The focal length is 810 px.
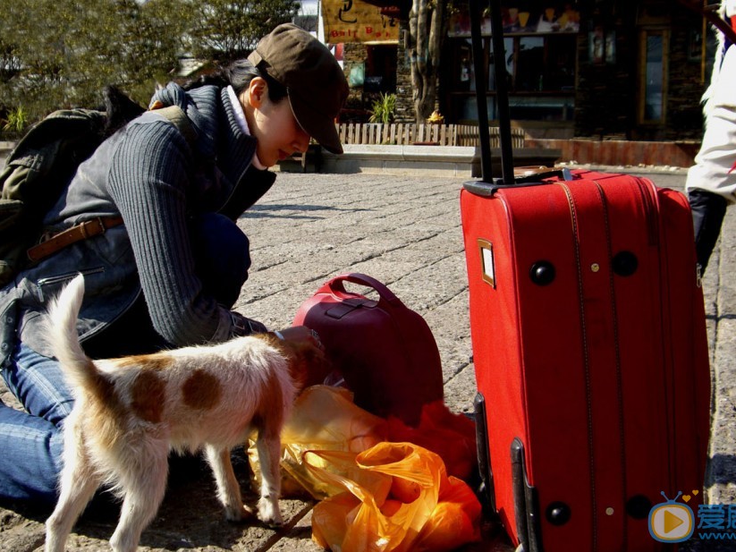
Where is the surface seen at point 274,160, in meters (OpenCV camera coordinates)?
(-0.29, -0.36, 2.49)

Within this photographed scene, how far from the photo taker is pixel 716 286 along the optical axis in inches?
189

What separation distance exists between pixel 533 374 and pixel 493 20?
809 millimetres

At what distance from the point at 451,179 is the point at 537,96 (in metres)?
8.70

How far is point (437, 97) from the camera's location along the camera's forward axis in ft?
67.1

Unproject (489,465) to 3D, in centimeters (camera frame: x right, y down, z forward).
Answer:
(31, 48, 207)

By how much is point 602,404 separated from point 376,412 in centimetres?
87

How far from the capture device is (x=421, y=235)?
664 centimetres

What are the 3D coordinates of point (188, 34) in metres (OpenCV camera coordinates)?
(-5.79, -7.77, 25.85)

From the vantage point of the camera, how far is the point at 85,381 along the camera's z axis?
1779mm

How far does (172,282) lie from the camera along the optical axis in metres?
2.02

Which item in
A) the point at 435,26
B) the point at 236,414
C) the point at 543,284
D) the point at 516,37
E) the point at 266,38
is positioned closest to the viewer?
the point at 543,284

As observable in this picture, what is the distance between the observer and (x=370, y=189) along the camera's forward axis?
10692 millimetres

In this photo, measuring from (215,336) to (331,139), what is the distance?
704 millimetres

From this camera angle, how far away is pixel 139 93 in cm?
2207

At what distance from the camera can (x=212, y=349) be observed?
2021 mm

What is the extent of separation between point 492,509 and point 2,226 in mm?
1537

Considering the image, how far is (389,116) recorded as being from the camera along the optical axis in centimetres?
1794

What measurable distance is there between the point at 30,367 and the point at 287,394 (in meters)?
0.75

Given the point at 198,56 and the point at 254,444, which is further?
the point at 198,56

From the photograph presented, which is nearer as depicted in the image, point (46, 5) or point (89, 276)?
point (89, 276)

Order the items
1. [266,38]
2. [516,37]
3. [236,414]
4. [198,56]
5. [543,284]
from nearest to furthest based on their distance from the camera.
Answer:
[543,284] < [236,414] < [266,38] < [516,37] < [198,56]
